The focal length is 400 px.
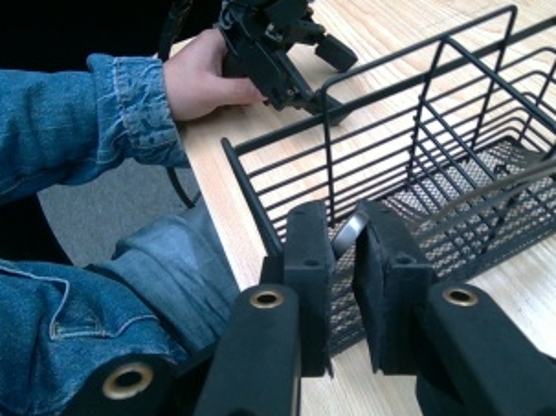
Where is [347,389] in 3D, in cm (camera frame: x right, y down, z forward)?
(4.2, 11.0, 23.8)

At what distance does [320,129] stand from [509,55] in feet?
0.677

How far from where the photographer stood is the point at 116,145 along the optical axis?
367 mm

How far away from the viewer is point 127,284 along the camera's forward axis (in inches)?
14.93

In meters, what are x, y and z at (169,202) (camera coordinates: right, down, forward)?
(-0.320, -0.017, 1.214)

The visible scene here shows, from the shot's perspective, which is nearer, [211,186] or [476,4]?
[211,186]

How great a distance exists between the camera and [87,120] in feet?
1.182

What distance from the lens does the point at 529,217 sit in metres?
0.267

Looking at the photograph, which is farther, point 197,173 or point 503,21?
point 503,21

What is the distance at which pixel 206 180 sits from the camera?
0.359m

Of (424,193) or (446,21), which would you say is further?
(446,21)

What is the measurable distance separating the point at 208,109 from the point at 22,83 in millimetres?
155

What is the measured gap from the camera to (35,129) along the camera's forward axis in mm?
354

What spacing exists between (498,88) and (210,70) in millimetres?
262

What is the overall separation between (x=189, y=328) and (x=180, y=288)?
37mm

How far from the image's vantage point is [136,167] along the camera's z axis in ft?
4.328

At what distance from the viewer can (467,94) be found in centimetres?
36.0

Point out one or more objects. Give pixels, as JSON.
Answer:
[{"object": "metal utensil handle", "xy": [349, 231]}, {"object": "bars", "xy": [468, 142]}]
